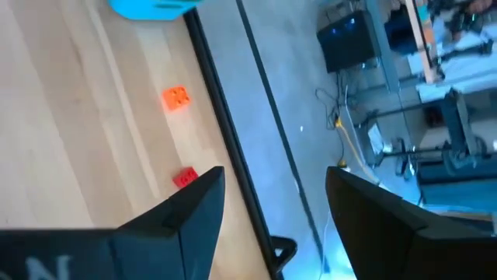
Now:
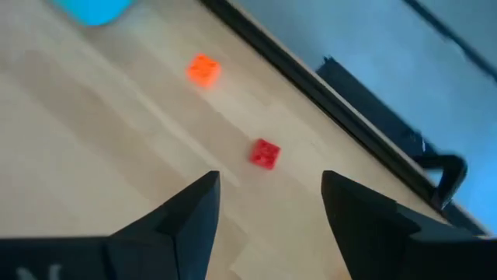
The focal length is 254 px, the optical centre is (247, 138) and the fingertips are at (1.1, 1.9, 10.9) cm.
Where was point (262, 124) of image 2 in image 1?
[194, 159]
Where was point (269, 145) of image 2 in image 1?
[193, 175]
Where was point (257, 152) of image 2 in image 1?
[183, 177]
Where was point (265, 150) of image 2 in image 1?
[189, 178]
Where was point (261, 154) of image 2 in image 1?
[185, 179]
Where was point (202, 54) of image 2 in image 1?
[184, 87]
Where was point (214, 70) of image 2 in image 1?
[185, 103]
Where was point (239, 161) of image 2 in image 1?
[166, 178]
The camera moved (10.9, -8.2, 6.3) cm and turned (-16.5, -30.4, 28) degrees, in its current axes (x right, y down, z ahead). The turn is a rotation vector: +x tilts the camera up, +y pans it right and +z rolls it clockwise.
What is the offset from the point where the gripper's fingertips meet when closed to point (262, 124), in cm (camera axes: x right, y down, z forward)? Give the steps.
In image 1: (194, 159)
Lens distortion: small
Without the rotation = (194, 159) rotated by (16.5, 30.4, -28) degrees = (326, 75)
Parallax in x = 326 - 262 = 64 px
Pixels from centre = 326 - 247 = 79 px
Depth = (focal length * move right - pixels from centre * move ahead) / parallax = (254 * 10.9 - 79 * 6.3) / 64 = (2768.6 - 497.7) / 64 = 2270.9 / 64 = 35.5 cm
Right of the camera = (x - centre x) * depth / focal length = (262 - 247) * 35.5 / 254 = 2.1 cm
Down from the camera = (y - centre y) * depth / focal length = (124 - 138) * 35.5 / 254 = -2.0 cm
From the fingertips = (right, down, depth) - fingertips = (2.1, -2.0, 35.5) - (1.1, 1.9, 10.9) = (1.0, -3.9, 24.6) cm
Would the fingertips close on that exact spot? no
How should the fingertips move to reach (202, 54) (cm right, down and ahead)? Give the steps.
In image 1: (184, 87)
Lens distortion: small
Without the rotation = (184, 87) rotated by (16.5, 30.4, -28) degrees = (280, 12)
Parallax in x = 280 - 202 = 78 px
Pixels from centre = 280 - 247 = 33 px
Depth = (focal length * move right - pixels from centre * move ahead) / parallax = (254 * 10.9 - 33 * 6.3) / 78 = (2768.6 - 207.9) / 78 = 2560.7 / 78 = 32.8 cm
Right of the camera = (x - centre x) * depth / focal length = (202 - 247) * 32.8 / 254 = -5.8 cm
Down from the camera = (y - centre y) * depth / focal length = (54 - 138) * 32.8 / 254 = -10.8 cm
From the fingertips = (right, down, depth) - fingertips = (-5.8, -10.8, 32.8) - (1.1, 1.9, 10.9) = (-6.9, -12.7, 21.9) cm
Would the fingertips close on that exact spot? no
